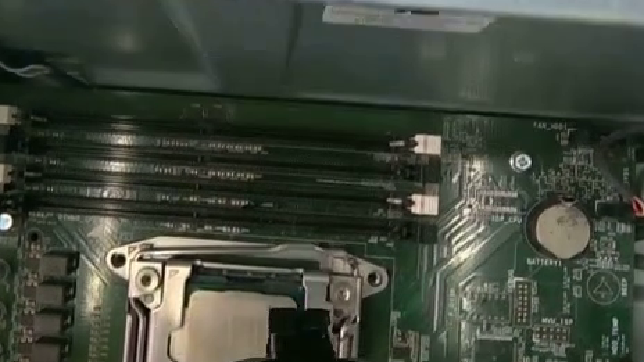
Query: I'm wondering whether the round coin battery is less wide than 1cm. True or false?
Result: False.
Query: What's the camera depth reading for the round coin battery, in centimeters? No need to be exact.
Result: Approx. 20cm.
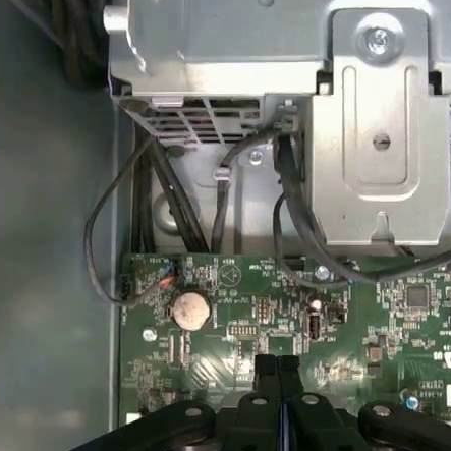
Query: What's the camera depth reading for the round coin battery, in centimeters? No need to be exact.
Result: Approx. 22cm.
